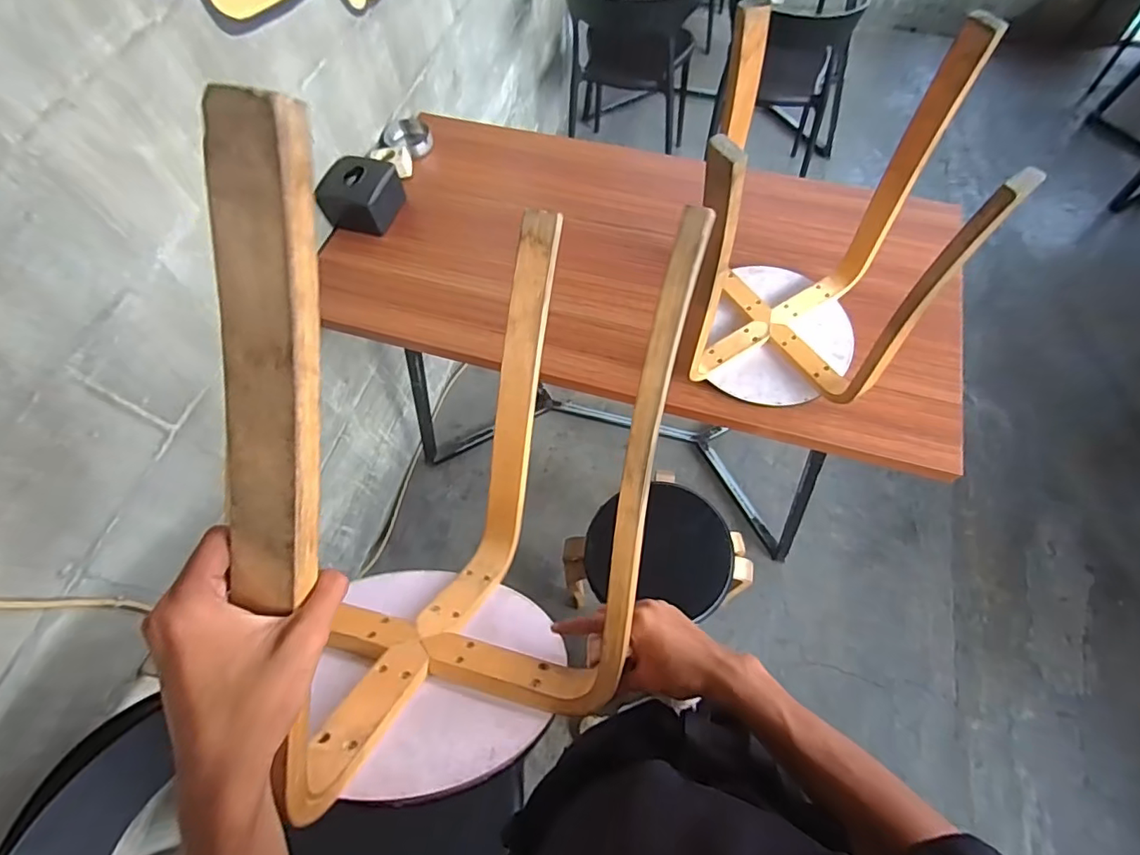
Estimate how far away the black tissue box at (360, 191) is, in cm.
105.3
